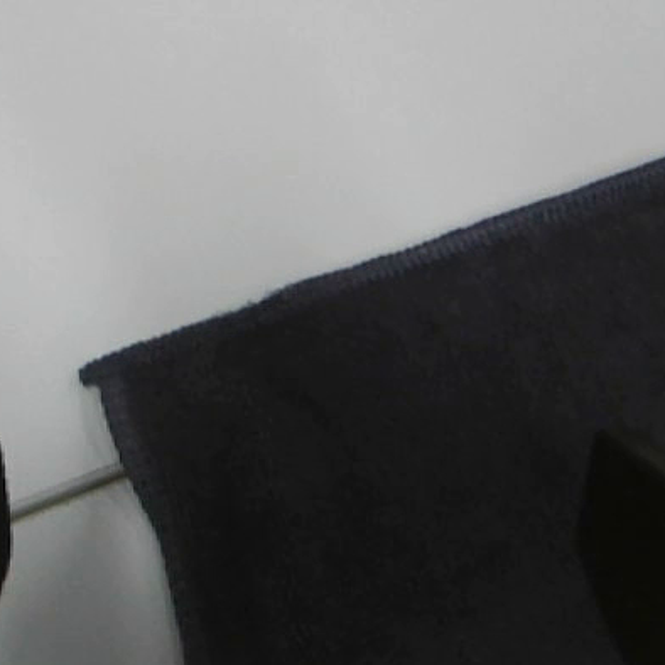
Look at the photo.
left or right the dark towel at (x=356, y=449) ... right
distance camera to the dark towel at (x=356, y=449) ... 19.4 centimetres
